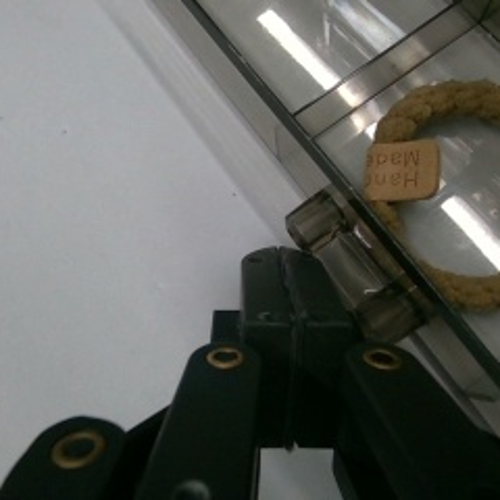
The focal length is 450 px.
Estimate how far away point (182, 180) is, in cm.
12.2
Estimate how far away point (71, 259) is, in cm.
12.1
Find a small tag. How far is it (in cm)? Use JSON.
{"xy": [401, 161], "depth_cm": 10.4}
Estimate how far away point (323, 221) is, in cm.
8.2
